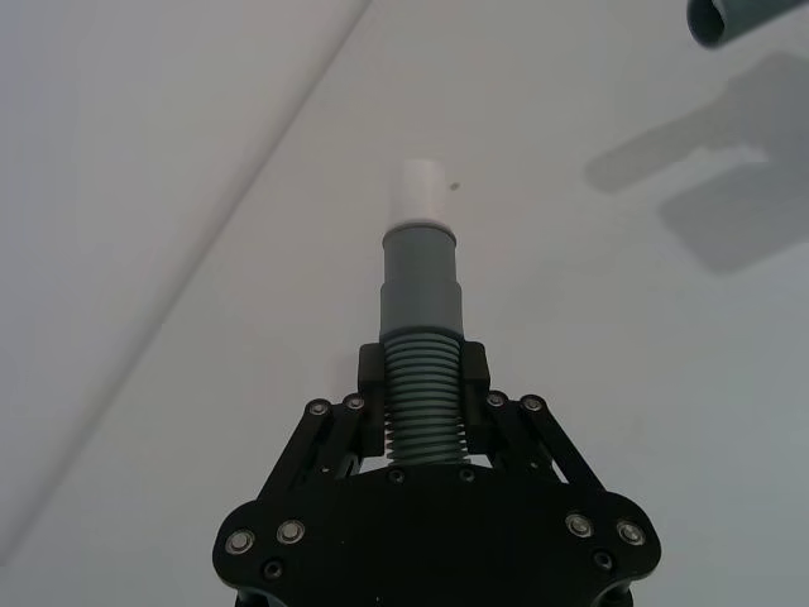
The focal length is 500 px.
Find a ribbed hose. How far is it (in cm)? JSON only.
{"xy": [422, 361], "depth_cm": 16.3}
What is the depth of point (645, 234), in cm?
28.6
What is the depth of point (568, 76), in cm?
37.7
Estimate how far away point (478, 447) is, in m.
0.157
